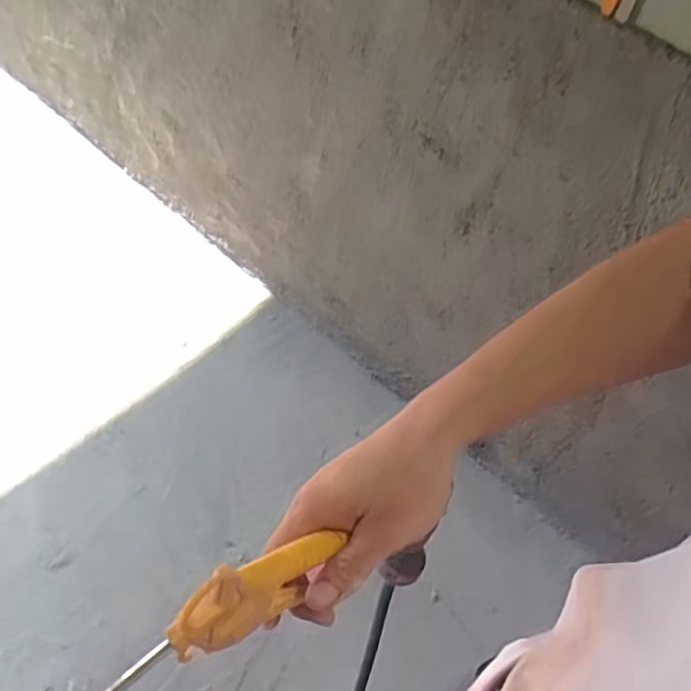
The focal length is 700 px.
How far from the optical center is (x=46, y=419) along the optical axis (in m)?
2.28

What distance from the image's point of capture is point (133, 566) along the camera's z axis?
57.14 inches

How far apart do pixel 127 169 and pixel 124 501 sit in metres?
1.05

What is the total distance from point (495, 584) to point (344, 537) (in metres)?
1.25

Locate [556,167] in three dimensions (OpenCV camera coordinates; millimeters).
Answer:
(329, -270, 1174)

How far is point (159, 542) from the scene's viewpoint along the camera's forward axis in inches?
58.69

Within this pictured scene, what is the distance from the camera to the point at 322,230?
1.69 m

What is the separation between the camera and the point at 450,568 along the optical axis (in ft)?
4.96

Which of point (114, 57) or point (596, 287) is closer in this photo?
point (596, 287)

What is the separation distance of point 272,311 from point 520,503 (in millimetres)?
824

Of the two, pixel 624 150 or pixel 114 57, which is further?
pixel 114 57

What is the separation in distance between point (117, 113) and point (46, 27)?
0.29 metres

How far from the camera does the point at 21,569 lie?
1409 mm

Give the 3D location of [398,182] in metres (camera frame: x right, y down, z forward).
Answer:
(0.094, -0.303, 1.422)

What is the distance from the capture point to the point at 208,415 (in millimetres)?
1701

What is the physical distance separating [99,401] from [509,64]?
1.68 metres

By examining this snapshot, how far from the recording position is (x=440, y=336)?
159.0 cm

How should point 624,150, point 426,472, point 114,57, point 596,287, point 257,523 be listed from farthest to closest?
point 114,57
point 257,523
point 624,150
point 596,287
point 426,472

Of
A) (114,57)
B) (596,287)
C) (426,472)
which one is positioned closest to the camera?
(426,472)

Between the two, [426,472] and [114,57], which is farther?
[114,57]

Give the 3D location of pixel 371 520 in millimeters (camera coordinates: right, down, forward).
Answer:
(13, 100, 375)

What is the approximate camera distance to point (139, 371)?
2255mm

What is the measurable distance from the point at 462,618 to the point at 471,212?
843 mm
